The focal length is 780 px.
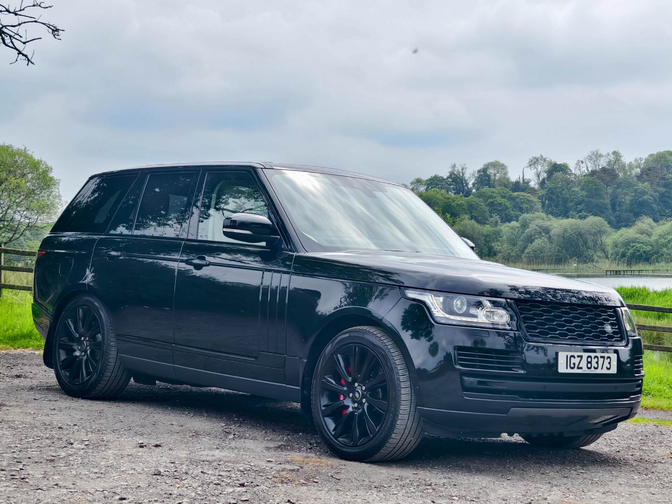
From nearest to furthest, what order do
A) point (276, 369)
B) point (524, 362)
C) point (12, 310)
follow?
1. point (524, 362)
2. point (276, 369)
3. point (12, 310)

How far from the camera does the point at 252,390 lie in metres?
5.53

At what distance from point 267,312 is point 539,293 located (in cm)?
185

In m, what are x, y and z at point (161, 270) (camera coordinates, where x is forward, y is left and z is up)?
(6.26, 1.41, -0.15)

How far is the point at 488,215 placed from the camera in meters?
79.8

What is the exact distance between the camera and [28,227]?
49719mm

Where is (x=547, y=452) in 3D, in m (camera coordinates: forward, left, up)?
(5.62, -1.53, -1.46)

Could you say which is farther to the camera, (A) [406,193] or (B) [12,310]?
(B) [12,310]

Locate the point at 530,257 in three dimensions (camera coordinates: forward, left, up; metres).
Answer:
(77.25, -19.38, -0.54)

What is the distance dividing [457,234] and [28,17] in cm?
753

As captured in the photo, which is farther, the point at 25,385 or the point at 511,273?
the point at 25,385

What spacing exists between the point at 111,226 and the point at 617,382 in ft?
14.9

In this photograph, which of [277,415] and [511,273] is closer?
[511,273]

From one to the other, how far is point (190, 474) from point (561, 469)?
2411 mm

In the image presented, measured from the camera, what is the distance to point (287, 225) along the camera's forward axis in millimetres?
5449

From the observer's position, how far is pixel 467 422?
4.47 m

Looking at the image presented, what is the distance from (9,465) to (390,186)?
378 cm

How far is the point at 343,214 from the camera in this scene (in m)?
5.77

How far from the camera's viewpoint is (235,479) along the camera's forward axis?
408cm

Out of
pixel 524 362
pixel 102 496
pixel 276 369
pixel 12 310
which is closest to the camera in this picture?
pixel 102 496

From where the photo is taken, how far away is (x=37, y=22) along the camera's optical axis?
1097 centimetres

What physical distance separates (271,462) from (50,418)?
207cm

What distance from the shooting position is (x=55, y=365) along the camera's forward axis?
7145 mm
